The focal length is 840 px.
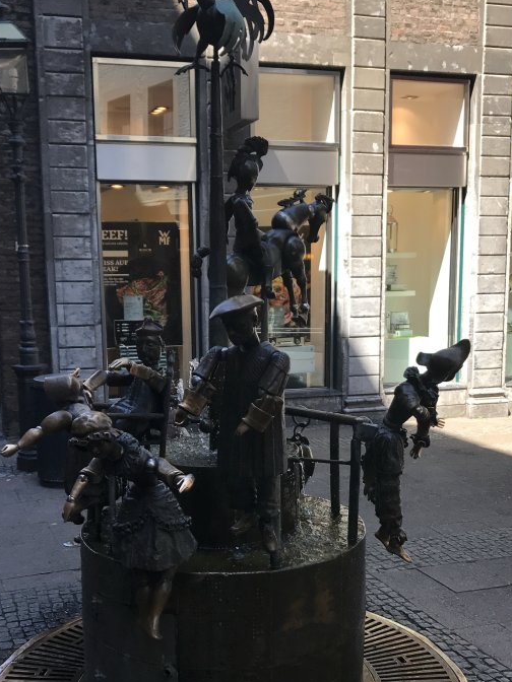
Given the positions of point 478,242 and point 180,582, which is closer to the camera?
point 180,582

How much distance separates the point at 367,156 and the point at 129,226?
386 cm

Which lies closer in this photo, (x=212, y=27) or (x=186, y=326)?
(x=212, y=27)

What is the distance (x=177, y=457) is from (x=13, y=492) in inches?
194

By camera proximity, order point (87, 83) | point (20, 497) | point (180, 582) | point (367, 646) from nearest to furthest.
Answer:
1. point (180, 582)
2. point (367, 646)
3. point (20, 497)
4. point (87, 83)

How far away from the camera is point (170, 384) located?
219 inches

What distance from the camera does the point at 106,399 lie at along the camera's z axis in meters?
12.1

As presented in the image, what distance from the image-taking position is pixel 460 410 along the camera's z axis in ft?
47.1

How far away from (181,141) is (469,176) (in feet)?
15.9

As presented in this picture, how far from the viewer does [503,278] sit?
1428cm

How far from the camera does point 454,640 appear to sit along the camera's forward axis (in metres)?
5.74

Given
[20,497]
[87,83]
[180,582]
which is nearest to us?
[180,582]

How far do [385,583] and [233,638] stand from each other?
2909 millimetres

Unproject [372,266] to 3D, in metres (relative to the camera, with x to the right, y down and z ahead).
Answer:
(1.85, -1.17, 13.52)

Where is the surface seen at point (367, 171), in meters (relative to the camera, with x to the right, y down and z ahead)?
(1.73, -2.63, 13.37)

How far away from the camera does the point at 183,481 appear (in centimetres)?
399

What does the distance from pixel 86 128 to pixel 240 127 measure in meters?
3.04

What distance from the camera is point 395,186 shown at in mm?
13803

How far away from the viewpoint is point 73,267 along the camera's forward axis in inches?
473

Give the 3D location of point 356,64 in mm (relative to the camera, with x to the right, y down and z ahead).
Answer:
(1519, -4189, 13192)

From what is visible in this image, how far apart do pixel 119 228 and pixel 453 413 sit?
6.38 m

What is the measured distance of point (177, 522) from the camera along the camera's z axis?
13.5 feet

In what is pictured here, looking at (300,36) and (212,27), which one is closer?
(212,27)
